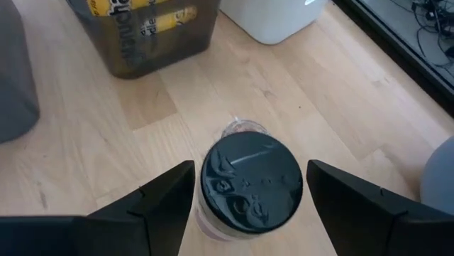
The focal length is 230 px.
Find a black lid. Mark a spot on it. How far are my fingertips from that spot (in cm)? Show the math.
Where the fingertips would meet: at (250, 168), depth ≈ 10.9 cm
Black lid: at (251, 180), depth ≈ 9.1 cm
Ahead = object depth − fingertip depth = 9.1 − 10.9 = -1.8 cm
Right of the fingertips ≈ -0.1 cm
Down from the fingertips ≈ 0.2 cm
Distance = √(ahead² + right² + down²) = √((-1.8)² + (-0.1)² + 0.2²) = 1.8 cm
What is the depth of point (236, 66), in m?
0.269
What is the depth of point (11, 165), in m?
0.186
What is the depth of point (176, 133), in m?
0.220
